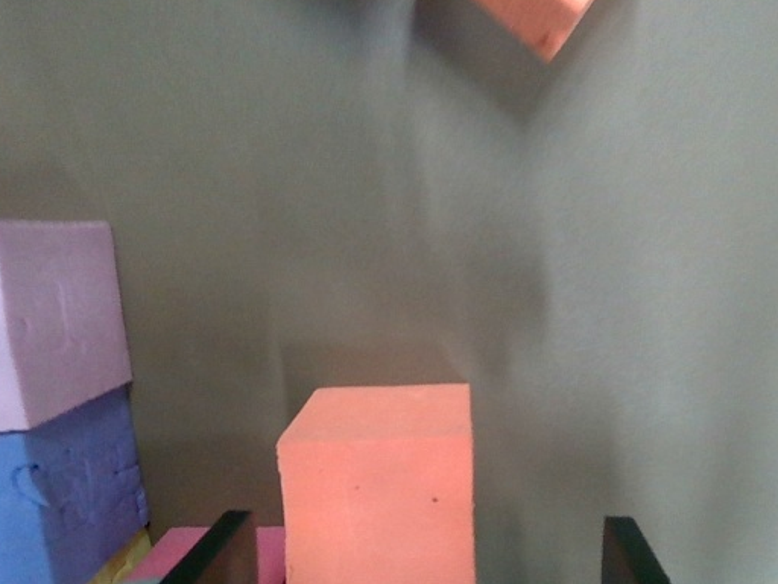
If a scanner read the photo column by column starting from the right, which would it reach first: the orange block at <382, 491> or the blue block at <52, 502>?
The orange block
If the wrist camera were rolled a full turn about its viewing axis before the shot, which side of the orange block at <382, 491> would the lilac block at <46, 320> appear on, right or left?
Left
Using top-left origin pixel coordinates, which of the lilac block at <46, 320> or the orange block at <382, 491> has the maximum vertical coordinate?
The orange block
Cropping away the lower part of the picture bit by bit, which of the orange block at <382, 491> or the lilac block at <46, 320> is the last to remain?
The lilac block
